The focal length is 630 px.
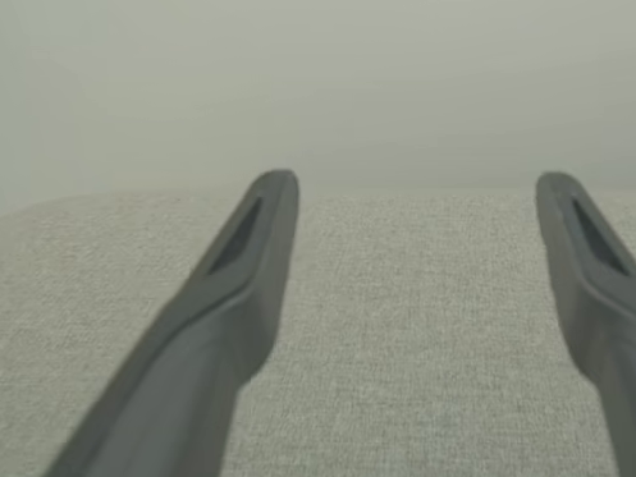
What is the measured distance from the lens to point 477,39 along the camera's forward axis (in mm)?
622

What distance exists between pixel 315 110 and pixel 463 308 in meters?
0.462

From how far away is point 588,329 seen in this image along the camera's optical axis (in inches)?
2.94

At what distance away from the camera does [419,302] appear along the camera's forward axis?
0.309 metres

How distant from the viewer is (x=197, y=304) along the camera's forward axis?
81mm

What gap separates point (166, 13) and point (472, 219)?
1.563ft

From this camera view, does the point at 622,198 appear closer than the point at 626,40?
Yes

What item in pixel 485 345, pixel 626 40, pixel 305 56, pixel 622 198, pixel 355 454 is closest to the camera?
pixel 355 454

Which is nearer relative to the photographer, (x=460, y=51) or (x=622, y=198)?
(x=622, y=198)

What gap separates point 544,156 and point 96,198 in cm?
45.4

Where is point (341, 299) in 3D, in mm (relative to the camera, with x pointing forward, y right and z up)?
(321, 13, -29)

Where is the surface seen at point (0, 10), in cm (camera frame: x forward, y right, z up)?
(74.7, -35.5, 25.9)

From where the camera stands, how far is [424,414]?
25.2cm

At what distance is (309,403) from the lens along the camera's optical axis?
267 mm

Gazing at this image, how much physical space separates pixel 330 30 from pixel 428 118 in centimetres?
14.4

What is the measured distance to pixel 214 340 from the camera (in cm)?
7.8

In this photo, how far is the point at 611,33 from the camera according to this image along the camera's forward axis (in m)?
0.582

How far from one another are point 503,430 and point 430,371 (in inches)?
1.62

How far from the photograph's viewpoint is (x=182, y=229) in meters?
0.415

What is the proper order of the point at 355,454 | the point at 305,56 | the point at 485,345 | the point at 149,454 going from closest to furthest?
the point at 149,454 → the point at 355,454 → the point at 485,345 → the point at 305,56

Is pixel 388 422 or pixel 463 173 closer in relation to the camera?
pixel 388 422

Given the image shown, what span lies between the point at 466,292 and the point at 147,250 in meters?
0.194

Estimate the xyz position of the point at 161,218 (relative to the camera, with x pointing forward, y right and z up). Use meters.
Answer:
(0.439, -0.100, 0.015)
